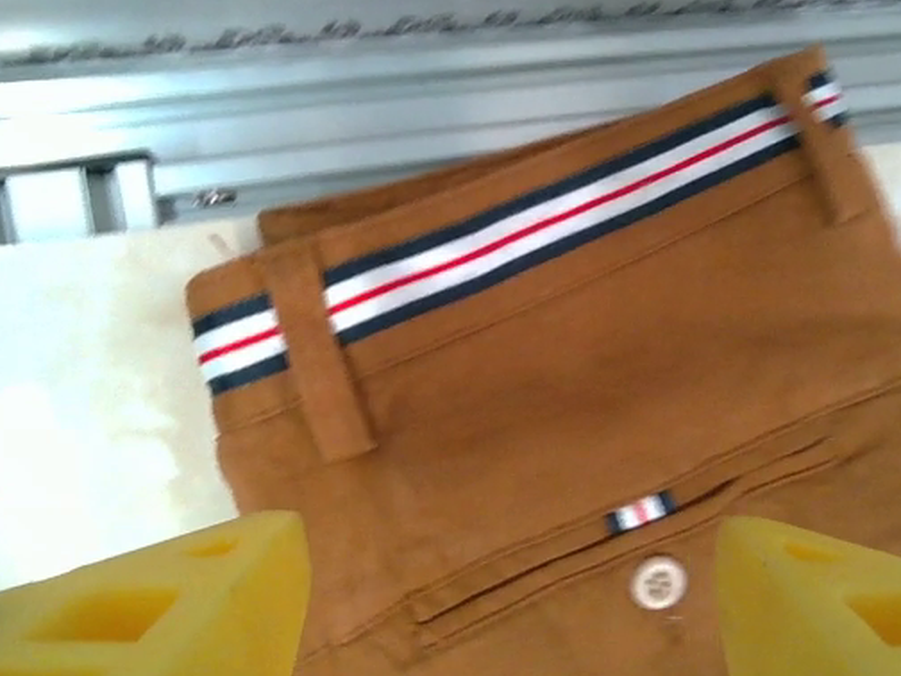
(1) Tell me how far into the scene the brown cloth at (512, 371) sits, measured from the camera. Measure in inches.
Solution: 8.2 inches
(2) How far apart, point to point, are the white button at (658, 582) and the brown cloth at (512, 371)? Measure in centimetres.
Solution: 7.5 centimetres
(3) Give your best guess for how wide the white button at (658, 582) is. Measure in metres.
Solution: 0.016 metres
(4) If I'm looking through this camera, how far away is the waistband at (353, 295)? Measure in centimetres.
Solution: 19.9 centimetres
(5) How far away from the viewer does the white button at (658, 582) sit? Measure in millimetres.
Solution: 204 millimetres
